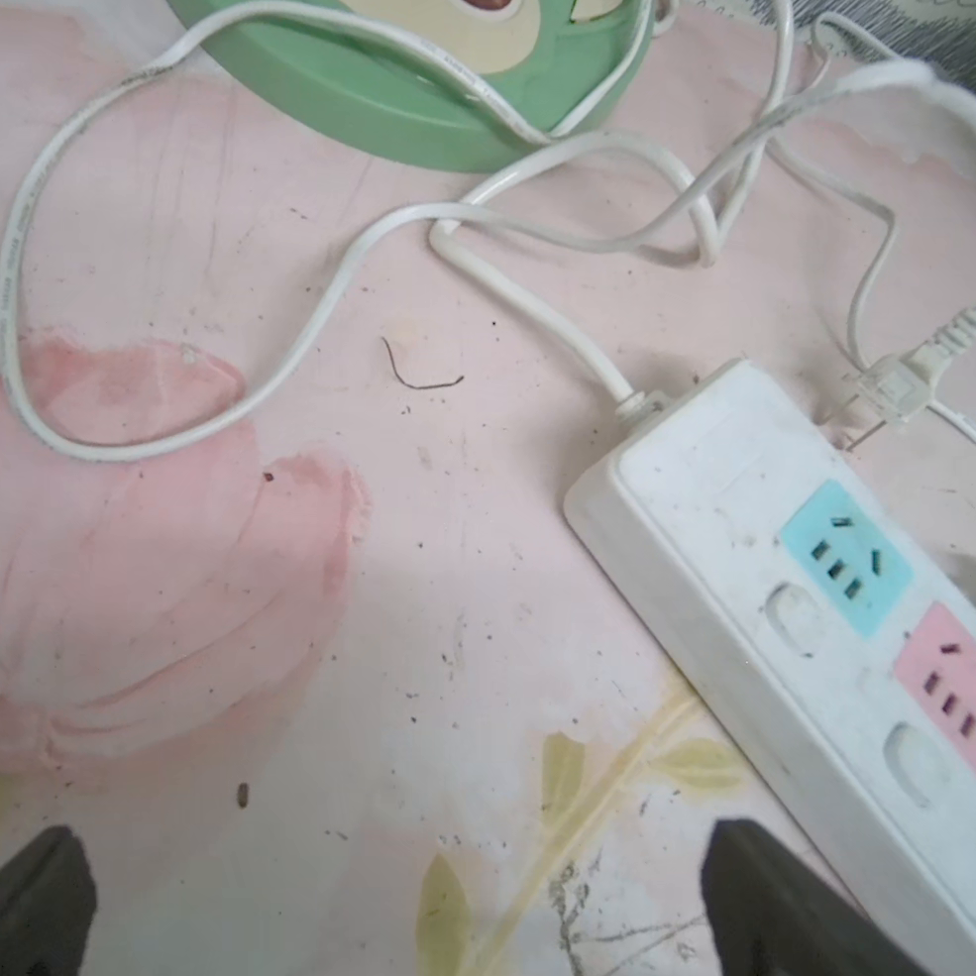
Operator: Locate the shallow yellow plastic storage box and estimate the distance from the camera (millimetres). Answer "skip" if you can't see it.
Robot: skip
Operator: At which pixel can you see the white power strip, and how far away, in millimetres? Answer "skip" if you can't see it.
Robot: (696, 481), 185 millimeters
